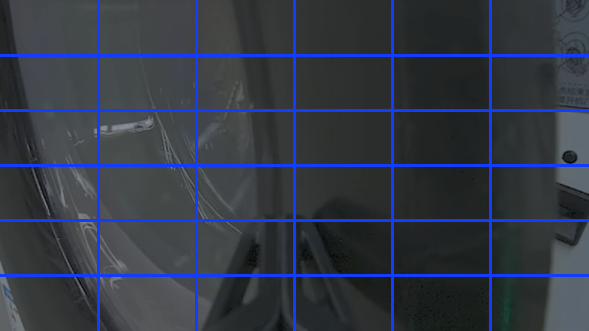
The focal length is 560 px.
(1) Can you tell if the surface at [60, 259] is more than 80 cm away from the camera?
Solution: No
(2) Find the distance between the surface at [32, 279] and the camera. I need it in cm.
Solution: Around 38.3 cm
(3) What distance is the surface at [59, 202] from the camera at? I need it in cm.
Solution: Around 36.7 cm
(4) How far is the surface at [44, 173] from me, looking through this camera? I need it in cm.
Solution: Around 36.6 cm
